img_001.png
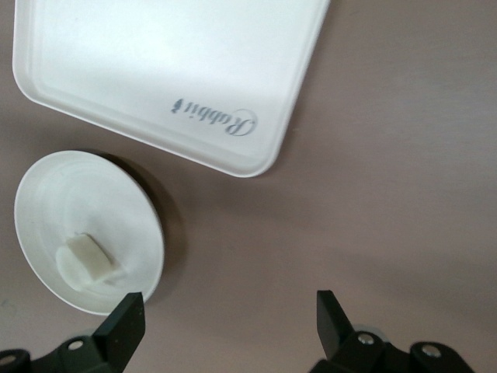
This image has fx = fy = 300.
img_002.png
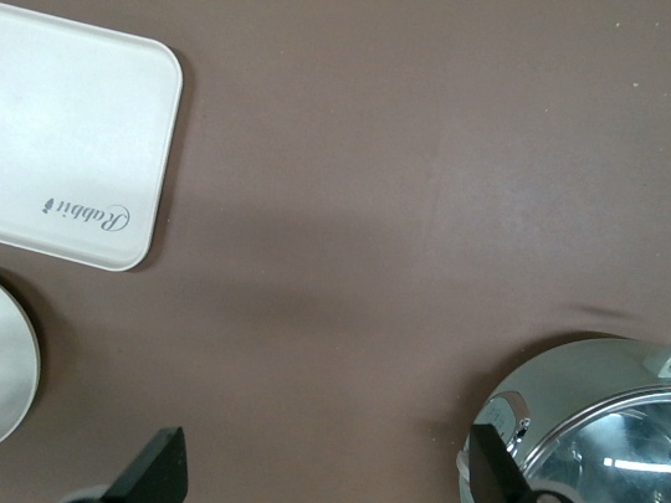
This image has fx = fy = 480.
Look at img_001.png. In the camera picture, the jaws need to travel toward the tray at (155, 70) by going up.
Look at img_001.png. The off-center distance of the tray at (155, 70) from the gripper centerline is 8.3cm to the left.
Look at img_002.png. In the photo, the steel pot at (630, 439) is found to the right of the gripper.
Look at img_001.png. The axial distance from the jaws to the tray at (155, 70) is 15.7cm.
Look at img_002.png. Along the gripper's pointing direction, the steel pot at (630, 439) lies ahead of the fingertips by 22.9cm.
